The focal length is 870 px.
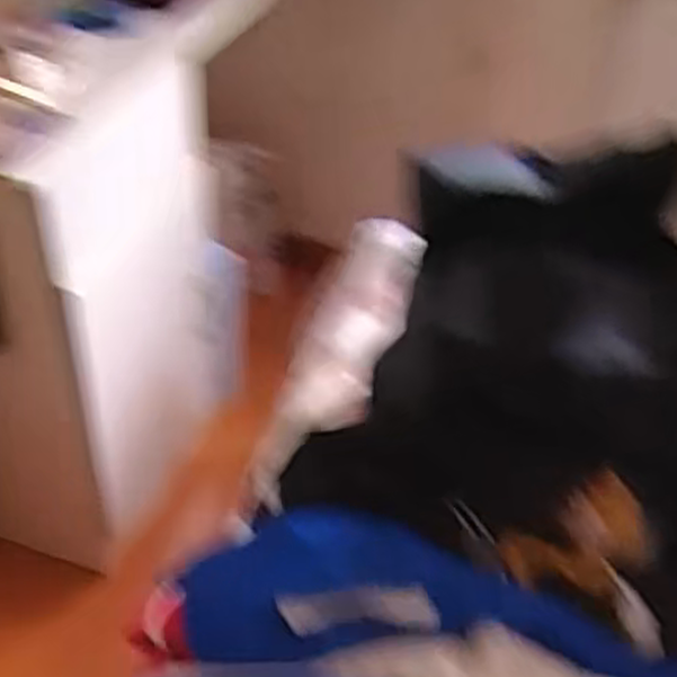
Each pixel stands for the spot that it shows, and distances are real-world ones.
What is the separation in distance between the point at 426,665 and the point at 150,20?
1.004m

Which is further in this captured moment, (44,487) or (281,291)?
(281,291)

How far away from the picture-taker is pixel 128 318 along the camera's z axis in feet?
3.967

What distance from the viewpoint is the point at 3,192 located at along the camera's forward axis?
100.9cm

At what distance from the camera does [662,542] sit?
2.935ft

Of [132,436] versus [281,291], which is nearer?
[132,436]

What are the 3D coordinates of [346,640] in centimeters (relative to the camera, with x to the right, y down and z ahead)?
(0.8, 27.8, 78.3)

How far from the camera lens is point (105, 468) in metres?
1.339

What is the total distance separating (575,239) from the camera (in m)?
0.895

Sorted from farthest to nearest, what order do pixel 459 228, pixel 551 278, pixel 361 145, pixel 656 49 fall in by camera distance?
pixel 361 145 → pixel 656 49 → pixel 459 228 → pixel 551 278

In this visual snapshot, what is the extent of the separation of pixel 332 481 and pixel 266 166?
3.673 feet

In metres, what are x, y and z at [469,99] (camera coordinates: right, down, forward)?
(0.247, -0.461, 1.855)

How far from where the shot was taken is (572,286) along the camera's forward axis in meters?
0.762

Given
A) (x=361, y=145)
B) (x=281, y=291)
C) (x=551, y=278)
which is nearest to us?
(x=551, y=278)

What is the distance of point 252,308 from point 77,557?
92.7 cm

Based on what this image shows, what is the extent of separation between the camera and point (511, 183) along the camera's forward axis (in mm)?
882

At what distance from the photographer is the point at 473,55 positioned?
178.1 cm

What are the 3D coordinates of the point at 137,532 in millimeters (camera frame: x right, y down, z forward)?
(-349, 337, 1462)

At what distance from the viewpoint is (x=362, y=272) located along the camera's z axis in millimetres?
1374

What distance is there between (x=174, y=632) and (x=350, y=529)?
0.665ft

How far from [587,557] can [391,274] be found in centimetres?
64.2

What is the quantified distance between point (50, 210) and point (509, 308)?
1.808ft

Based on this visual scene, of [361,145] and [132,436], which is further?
[361,145]
